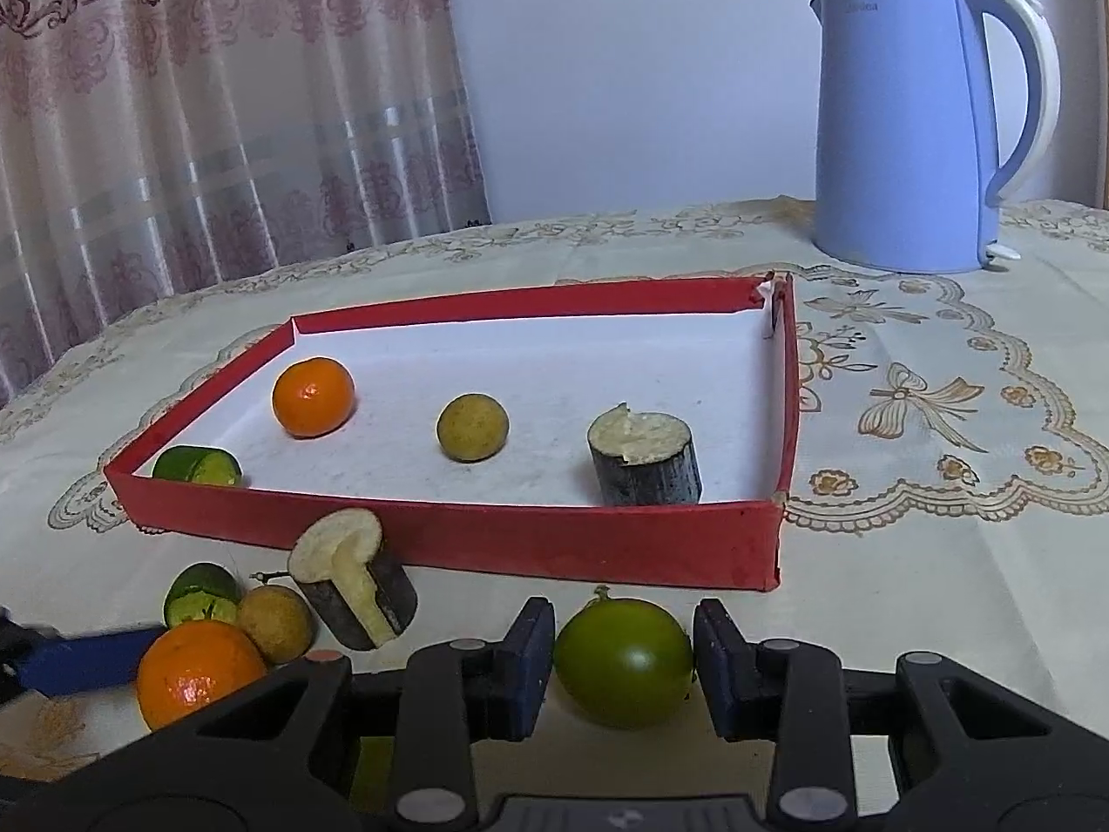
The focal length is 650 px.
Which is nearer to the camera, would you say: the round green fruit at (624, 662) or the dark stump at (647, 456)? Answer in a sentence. Looking at the round green fruit at (624, 662) and the dark stump at (647, 456), the camera sits closer to the round green fruit.
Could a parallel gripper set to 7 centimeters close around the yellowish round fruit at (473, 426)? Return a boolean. true
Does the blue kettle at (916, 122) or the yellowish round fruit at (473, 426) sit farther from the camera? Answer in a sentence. Depth comparison of the blue kettle at (916, 122) and the yellowish round fruit at (473, 426): the farther is the blue kettle.
